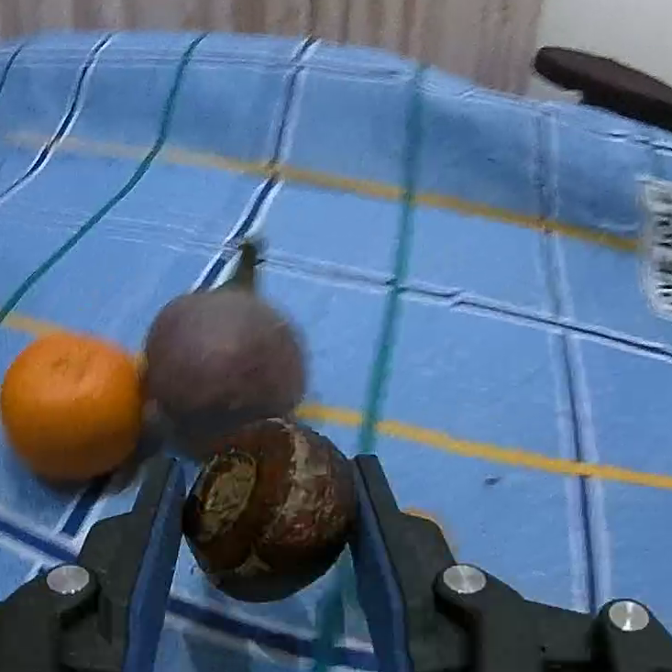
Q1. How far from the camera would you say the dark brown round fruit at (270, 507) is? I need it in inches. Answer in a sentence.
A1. The depth of the dark brown round fruit at (270, 507) is 3.8 in.

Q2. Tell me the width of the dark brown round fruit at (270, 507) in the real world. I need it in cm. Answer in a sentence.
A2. From the image, the width of the dark brown round fruit at (270, 507) is estimated at 3.5 cm.

